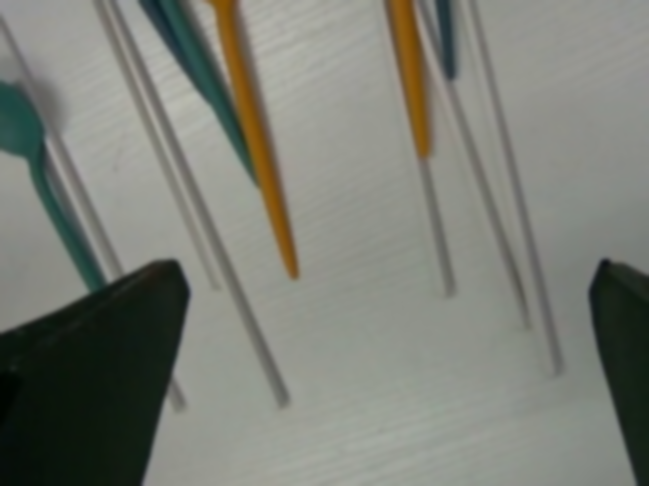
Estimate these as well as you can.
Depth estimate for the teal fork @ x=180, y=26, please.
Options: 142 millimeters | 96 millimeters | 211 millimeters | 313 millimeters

313 millimeters

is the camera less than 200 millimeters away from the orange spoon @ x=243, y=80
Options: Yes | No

No

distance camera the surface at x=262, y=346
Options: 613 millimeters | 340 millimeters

340 millimeters

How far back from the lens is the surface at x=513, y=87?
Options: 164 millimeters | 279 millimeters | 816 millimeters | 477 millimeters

279 millimeters

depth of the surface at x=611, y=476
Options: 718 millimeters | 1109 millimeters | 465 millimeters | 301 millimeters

301 millimeters

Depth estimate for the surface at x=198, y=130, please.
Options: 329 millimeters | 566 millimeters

329 millimeters

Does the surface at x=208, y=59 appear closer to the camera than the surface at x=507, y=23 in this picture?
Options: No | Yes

No

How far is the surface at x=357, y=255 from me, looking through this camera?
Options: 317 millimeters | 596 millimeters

317 millimeters

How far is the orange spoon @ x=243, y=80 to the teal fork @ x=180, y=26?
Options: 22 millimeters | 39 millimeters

39 millimeters

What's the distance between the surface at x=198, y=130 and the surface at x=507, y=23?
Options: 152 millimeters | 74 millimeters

152 millimeters

